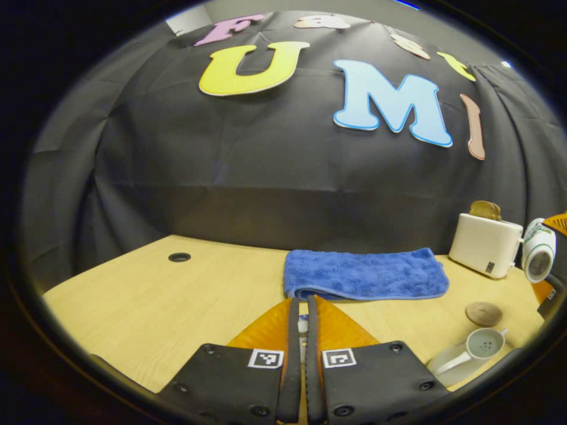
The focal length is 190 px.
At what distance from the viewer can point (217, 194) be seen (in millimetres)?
535

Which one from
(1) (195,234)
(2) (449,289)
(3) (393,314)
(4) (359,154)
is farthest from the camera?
(1) (195,234)

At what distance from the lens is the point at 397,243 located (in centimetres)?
50.5

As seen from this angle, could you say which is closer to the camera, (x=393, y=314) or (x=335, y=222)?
(x=393, y=314)

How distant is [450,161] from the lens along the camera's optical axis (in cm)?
41.8

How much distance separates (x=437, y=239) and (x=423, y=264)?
0.227 metres

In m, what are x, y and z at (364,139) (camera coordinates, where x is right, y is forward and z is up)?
(0.217, 0.456, 0.230)

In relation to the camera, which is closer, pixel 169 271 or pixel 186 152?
pixel 169 271

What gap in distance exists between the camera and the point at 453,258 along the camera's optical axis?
424 millimetres

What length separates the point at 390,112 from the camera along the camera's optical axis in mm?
427

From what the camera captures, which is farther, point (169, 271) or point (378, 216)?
point (378, 216)

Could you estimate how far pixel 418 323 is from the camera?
19.0 cm

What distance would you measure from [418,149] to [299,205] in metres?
0.410

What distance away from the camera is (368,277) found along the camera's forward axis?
1.065ft

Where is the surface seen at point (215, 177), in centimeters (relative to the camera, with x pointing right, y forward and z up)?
(-19.9, 52.3, 11.3)

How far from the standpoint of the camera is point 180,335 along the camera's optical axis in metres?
0.166

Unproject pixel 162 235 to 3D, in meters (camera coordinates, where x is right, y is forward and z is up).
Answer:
(-0.445, 0.594, -0.089)

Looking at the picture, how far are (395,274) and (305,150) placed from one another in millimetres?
407

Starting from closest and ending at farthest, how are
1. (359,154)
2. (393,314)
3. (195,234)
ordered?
(393,314), (359,154), (195,234)

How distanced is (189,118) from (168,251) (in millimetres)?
450

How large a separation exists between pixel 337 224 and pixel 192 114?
0.585 m

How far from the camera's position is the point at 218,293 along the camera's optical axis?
29.4 centimetres

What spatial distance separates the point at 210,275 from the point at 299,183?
1.108 feet
